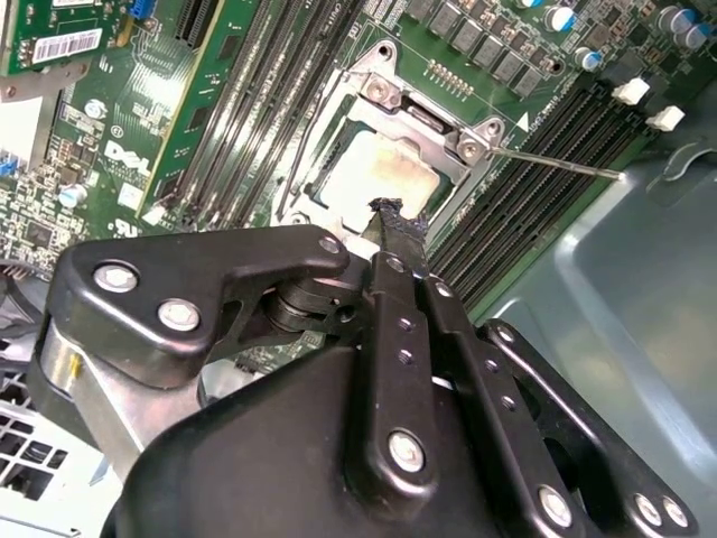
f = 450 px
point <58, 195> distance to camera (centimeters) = 20.9
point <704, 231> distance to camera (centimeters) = 15.7
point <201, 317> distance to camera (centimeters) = 7.2
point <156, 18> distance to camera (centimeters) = 16.9
